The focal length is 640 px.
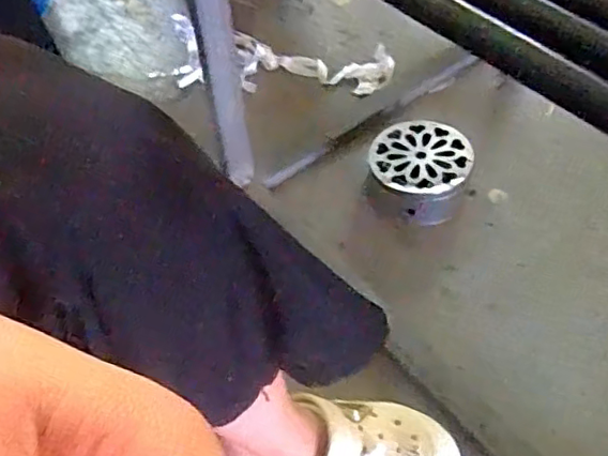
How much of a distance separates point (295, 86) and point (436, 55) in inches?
9.08

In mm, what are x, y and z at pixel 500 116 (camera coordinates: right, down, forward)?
(284, -162, 914)

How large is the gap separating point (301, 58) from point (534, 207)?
0.432 m

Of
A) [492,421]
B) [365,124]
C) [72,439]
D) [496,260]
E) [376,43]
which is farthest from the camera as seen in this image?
[376,43]

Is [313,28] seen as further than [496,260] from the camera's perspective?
Yes

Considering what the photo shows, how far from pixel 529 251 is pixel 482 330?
13.8 centimetres

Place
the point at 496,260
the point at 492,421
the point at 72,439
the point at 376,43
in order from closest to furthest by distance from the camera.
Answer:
the point at 72,439, the point at 492,421, the point at 496,260, the point at 376,43

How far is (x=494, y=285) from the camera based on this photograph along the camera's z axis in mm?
786

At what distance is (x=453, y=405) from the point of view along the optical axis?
0.679 metres

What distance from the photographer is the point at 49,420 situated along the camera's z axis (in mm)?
120

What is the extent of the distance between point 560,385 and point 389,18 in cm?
64.1

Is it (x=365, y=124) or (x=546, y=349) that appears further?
(x=365, y=124)

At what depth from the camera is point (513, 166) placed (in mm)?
874

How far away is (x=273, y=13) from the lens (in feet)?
3.618

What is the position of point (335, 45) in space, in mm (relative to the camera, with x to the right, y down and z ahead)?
(53, -304, 1059)

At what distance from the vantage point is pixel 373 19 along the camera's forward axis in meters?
1.070

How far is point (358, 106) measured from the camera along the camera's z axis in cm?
97.8

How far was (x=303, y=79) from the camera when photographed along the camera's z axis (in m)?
1.019

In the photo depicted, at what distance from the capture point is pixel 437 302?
0.761 metres

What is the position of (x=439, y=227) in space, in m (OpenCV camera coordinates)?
(0.178, -0.001, 0.830)

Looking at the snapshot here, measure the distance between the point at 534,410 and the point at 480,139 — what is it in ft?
1.265

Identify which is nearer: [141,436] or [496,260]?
[141,436]

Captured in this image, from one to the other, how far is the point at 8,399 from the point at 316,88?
931mm
